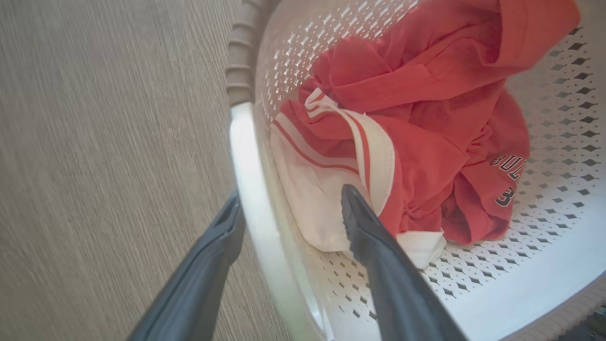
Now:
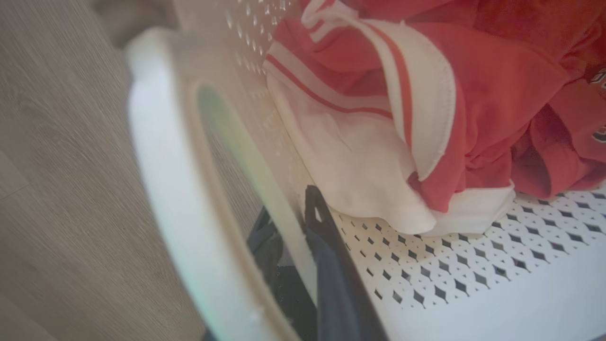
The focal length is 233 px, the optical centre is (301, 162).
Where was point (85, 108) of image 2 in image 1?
[50, 219]
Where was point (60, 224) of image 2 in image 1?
out of view
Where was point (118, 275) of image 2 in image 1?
out of view
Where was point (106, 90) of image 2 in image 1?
[83, 202]
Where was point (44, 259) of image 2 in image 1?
out of view
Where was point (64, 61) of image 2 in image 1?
[41, 161]
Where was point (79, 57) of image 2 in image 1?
[61, 158]
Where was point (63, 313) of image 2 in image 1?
out of view
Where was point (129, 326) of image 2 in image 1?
out of view
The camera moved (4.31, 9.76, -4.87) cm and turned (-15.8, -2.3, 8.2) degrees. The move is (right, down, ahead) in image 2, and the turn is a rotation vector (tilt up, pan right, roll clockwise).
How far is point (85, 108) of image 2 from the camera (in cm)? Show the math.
In image 1: (50, 219)
Lens distortion: too large to triangulate
Depth by eye ≈ 29.2 cm
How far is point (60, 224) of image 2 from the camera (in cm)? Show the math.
In image 1: out of view, so can't triangulate
Depth by eye ≈ 32.9 cm
